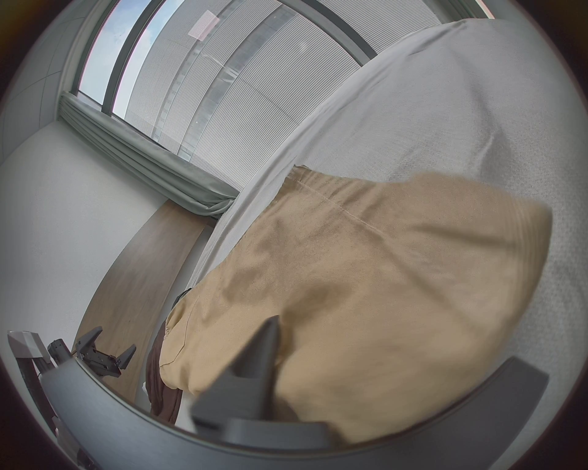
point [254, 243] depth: 16.9 centimetres.
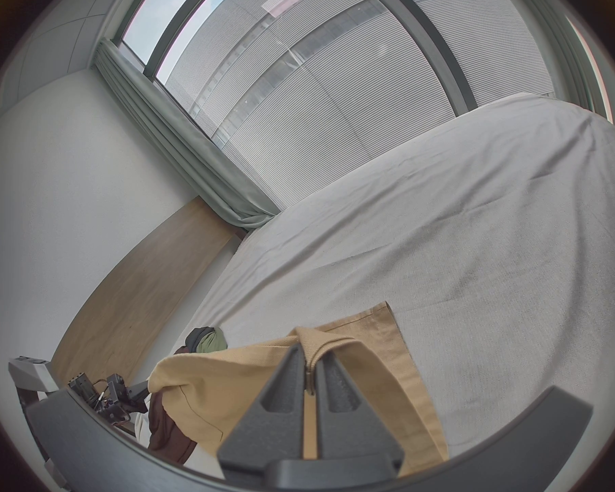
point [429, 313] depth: 18.1 centimetres.
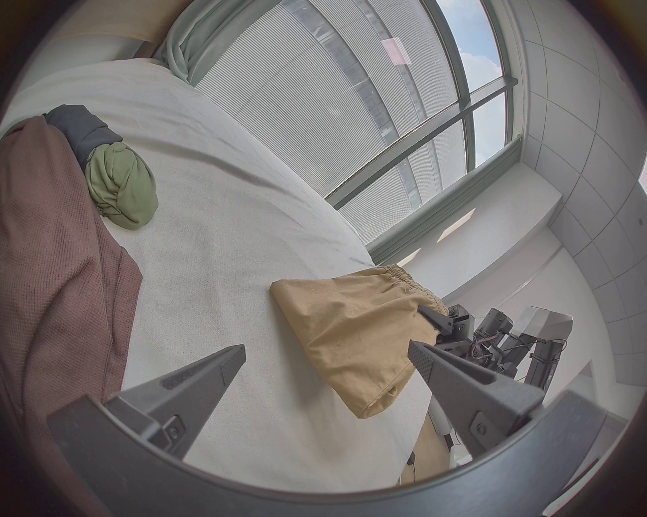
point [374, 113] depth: 102.1 centimetres.
